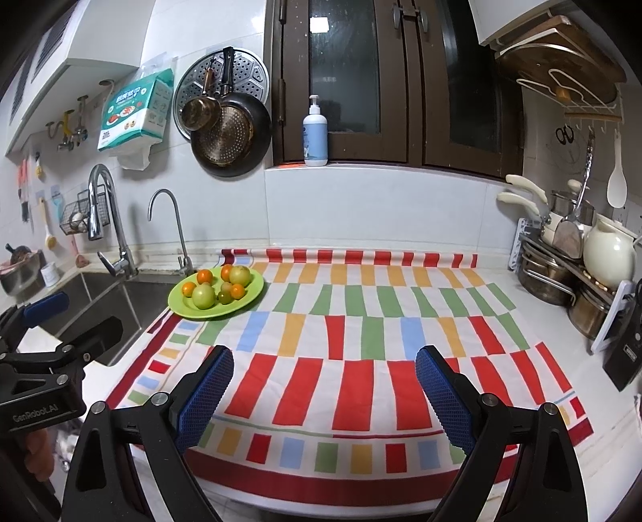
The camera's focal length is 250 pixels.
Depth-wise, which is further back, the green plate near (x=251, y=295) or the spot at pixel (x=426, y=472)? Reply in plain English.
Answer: The green plate near (x=251, y=295), I'd say.
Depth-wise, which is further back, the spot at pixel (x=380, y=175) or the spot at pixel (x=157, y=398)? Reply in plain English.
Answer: The spot at pixel (x=380, y=175), I'd say.
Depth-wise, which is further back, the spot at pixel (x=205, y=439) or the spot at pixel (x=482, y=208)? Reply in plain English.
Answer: The spot at pixel (x=482, y=208), I'd say.
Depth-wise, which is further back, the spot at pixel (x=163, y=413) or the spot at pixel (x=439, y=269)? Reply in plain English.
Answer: The spot at pixel (x=439, y=269), I'd say.
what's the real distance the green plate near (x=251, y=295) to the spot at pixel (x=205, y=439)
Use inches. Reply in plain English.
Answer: I get 11.7 inches.
